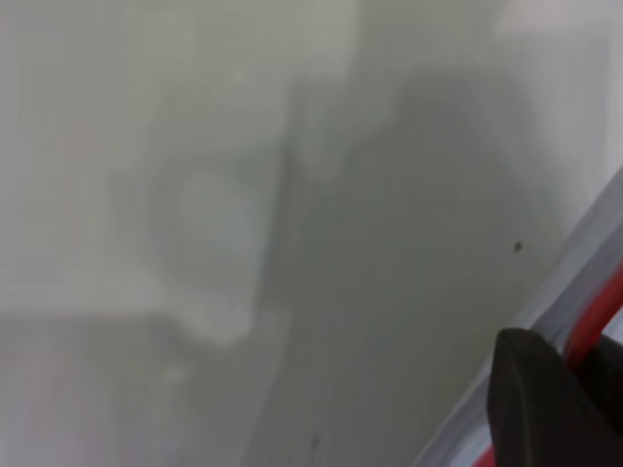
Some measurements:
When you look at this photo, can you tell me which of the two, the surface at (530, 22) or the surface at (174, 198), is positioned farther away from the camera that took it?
surface at (530, 22)
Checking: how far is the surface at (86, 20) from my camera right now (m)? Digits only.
0.256
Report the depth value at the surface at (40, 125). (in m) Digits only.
0.241
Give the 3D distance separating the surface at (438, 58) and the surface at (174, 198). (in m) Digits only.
0.164
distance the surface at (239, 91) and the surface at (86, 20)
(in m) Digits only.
0.070
